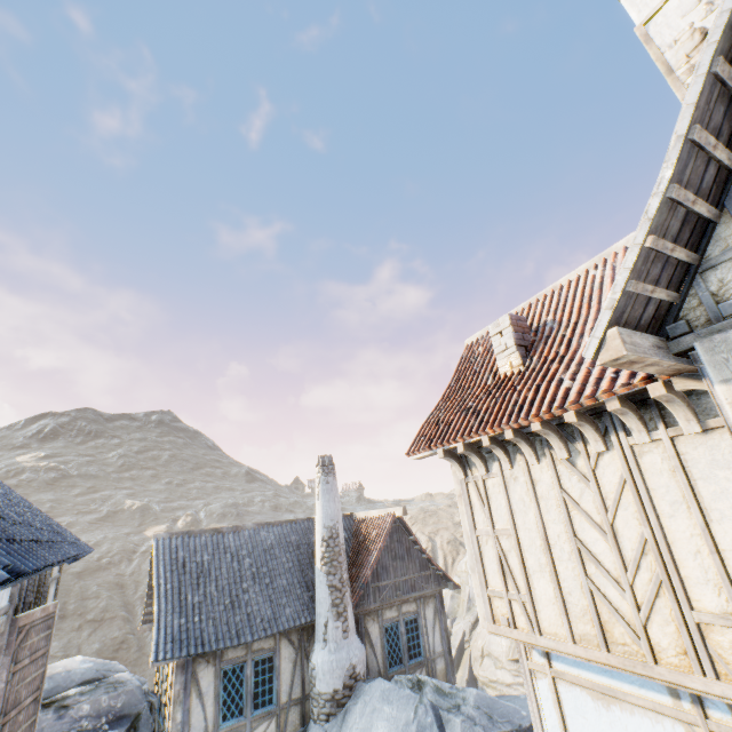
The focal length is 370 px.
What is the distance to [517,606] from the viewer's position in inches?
220

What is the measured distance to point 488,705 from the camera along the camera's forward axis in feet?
29.7

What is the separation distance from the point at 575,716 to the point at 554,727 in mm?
524

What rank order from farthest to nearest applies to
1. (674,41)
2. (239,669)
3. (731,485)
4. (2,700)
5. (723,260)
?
(239,669) > (674,41) > (2,700) > (731,485) > (723,260)

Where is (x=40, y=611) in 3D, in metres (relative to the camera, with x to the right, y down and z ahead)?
(-4.47, 3.37, 5.03)

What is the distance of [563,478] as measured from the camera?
5129 mm

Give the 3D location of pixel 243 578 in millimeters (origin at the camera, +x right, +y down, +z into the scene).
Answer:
(-4044, 6979, 12039)

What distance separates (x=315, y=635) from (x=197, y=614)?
380 cm

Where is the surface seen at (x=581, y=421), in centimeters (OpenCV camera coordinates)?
(270, 70, 459)

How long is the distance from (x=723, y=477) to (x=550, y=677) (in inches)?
165

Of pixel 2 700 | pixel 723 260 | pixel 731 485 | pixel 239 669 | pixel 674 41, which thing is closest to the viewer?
pixel 723 260

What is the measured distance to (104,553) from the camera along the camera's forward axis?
1759 inches

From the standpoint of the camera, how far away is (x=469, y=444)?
633 centimetres

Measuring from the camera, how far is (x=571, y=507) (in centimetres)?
499

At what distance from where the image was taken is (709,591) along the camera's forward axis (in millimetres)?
3684

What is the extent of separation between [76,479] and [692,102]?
89980mm

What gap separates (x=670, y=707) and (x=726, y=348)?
176 inches

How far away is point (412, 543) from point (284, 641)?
212 inches

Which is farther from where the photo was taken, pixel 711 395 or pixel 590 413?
pixel 590 413

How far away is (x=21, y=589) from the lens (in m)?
4.97

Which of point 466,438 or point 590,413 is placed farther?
point 466,438

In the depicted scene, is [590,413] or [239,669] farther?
[239,669]

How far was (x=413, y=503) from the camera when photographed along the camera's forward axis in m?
77.4
